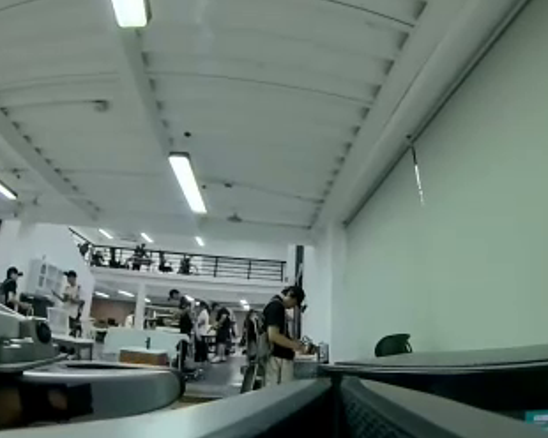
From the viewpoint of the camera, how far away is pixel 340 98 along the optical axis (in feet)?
6.773

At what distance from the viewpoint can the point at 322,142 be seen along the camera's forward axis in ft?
8.435

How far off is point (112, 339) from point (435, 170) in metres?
4.735

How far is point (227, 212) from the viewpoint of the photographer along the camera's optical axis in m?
4.112

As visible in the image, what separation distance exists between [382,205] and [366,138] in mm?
623

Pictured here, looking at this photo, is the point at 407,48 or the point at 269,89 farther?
the point at 269,89

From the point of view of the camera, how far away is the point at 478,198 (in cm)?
110.2

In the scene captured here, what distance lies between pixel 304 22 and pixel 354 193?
1679mm

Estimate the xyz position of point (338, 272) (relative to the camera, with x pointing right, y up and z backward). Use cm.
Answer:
(76.4, -64.9, -309.9)

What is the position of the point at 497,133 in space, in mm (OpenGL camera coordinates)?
(1051, 461, -992)

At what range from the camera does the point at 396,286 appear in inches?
72.60

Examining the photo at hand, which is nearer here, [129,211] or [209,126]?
[209,126]

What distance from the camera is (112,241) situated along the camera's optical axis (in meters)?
4.892

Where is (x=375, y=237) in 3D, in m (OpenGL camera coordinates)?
(0.938, -0.164, -2.351)

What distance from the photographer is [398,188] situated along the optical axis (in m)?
2.021

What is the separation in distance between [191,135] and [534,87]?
2.694m

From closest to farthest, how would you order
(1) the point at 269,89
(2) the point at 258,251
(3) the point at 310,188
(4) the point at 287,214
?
(1) the point at 269,89 < (3) the point at 310,188 < (4) the point at 287,214 < (2) the point at 258,251

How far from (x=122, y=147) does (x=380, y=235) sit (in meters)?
2.847

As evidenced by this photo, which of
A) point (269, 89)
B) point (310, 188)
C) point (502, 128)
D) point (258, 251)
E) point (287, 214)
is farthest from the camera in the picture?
point (258, 251)

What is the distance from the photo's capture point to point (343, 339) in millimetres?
2757

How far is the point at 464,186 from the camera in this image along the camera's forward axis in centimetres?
122.2

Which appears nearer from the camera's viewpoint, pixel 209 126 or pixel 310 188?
pixel 209 126

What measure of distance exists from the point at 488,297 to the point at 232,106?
2326 mm
